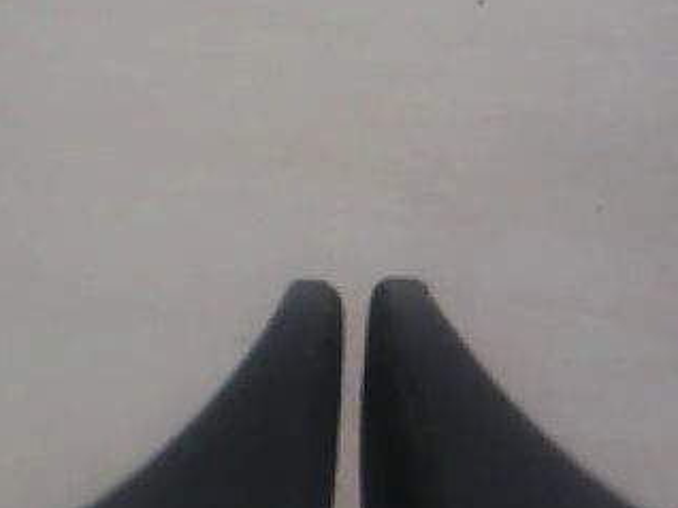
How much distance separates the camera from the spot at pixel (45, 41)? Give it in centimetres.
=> 49.7 cm
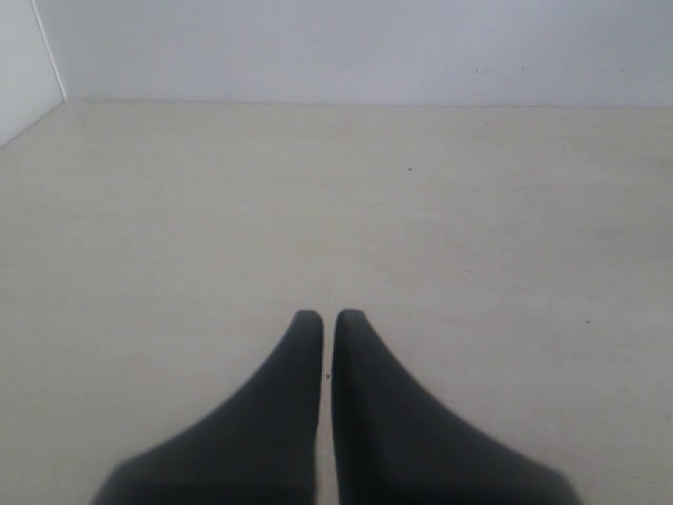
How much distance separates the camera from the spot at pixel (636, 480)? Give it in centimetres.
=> 26.6 cm
